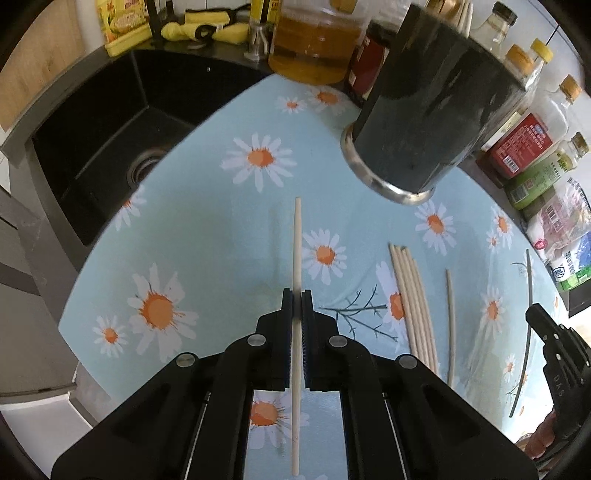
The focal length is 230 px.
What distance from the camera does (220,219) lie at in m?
0.170

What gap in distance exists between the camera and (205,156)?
187 millimetres

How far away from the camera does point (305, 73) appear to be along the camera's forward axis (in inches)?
9.33

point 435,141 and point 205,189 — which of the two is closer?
point 435,141

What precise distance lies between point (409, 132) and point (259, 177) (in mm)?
128

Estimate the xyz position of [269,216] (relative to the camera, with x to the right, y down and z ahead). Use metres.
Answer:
(-0.020, -0.018, 0.177)

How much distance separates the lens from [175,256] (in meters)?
0.154

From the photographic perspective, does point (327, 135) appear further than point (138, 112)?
No

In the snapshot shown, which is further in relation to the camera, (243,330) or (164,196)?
(164,196)

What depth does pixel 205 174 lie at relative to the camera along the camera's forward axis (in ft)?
0.592

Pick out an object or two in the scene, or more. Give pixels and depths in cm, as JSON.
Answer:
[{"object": "pale wooden chopstick", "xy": [297, 240], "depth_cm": 14.9}, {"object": "blue daisy cloth", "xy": [221, 221], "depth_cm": 16.9}, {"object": "black sink", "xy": [110, 147], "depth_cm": 38.4}, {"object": "dark cylindrical utensil holder", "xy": [424, 110], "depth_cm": 11.9}]

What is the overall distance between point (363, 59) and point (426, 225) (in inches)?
7.99

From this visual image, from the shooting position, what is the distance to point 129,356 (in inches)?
4.78

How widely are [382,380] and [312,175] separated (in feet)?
0.562

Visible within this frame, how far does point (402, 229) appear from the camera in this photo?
19.3 cm

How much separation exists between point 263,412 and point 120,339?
0.398 ft

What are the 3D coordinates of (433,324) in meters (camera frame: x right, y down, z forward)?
(0.124, 0.076, 0.166)

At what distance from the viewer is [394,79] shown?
0.122 metres
